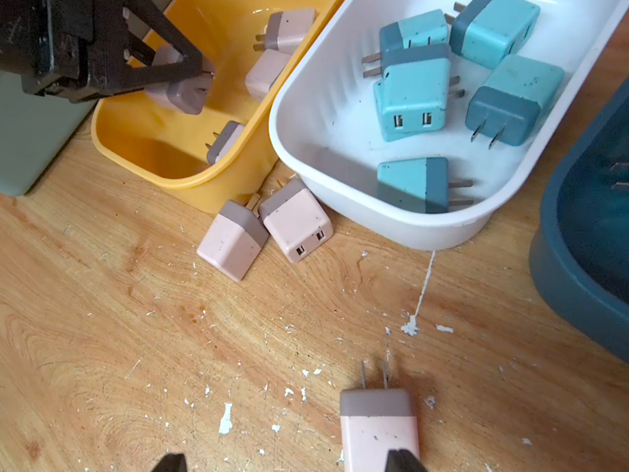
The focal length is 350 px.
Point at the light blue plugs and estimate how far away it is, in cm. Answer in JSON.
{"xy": [410, 93], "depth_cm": 22.4}
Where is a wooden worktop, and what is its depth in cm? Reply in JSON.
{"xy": [123, 321], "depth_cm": 30.2}
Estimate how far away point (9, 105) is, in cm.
34.7
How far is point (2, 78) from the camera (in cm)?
33.2
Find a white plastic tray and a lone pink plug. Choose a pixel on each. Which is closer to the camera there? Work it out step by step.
White plastic tray: pixel (335, 149), depth ≈ 29.0 cm
Lone pink plug: pixel (376, 431), depth ≈ 19.0 cm
Depths: 19.0 < 29.0
Closer to the camera: lone pink plug
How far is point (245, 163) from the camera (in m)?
0.258
